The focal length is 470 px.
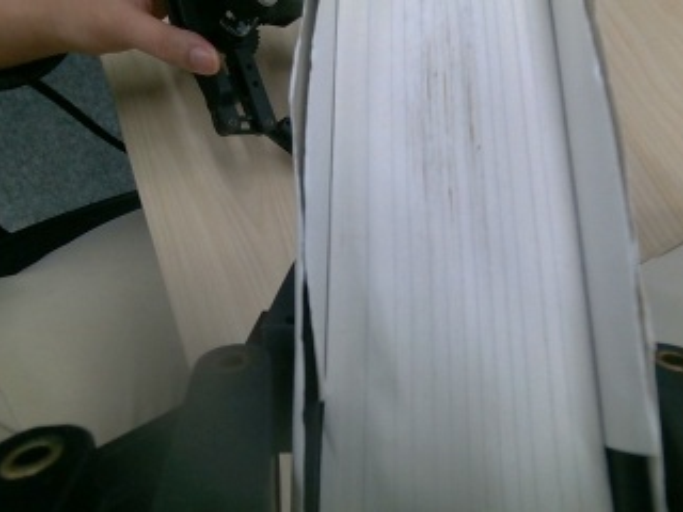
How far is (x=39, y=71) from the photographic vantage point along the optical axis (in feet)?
0.961

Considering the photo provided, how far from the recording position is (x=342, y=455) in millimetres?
70

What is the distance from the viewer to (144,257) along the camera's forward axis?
409 mm

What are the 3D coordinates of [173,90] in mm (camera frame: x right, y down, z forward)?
(-124, -123, 356)

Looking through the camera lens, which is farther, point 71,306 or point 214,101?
point 71,306

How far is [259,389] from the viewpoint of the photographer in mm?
69

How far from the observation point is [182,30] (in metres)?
0.252

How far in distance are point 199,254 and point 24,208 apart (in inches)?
41.37

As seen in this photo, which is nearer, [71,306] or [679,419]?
[679,419]

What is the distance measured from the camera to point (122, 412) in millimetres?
390

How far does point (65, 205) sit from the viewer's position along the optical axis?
1125 millimetres

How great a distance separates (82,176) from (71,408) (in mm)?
924

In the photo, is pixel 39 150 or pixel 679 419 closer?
pixel 679 419

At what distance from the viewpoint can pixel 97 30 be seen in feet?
0.827

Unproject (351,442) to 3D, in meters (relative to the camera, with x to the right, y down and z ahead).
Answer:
(0.002, 0.028, 0.070)

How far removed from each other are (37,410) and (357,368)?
387mm

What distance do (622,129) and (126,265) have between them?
397mm

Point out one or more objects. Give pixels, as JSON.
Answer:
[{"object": "page block", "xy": [464, 257]}]
